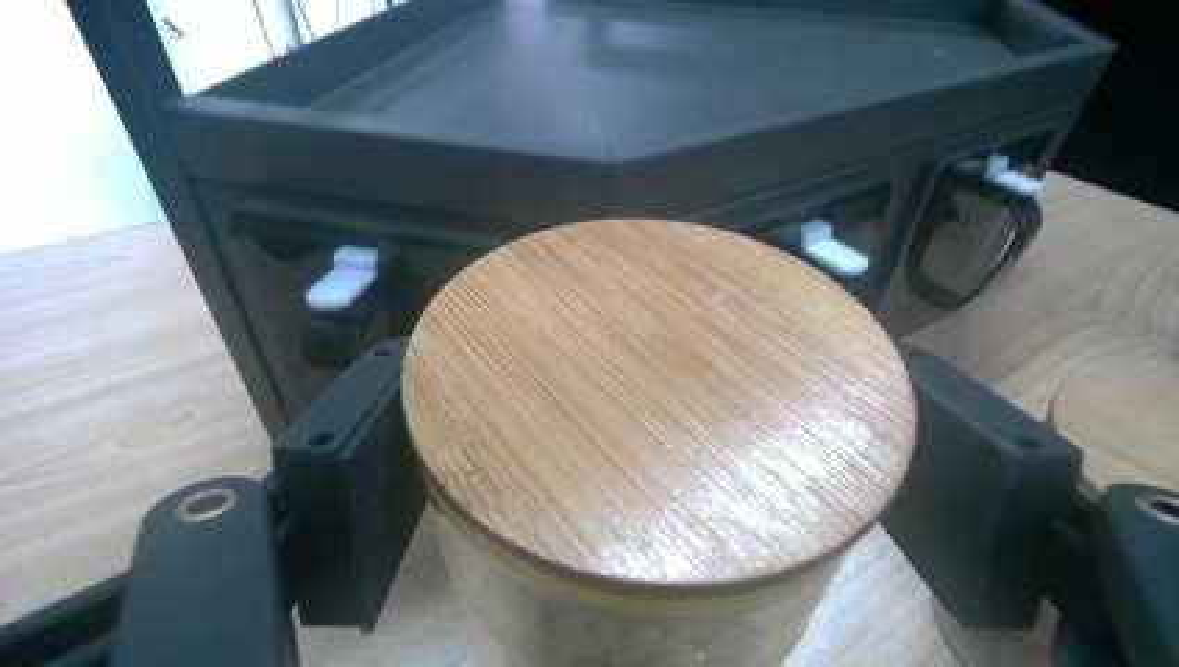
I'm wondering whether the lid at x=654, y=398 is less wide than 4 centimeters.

No

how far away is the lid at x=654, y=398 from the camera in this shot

71 millimeters

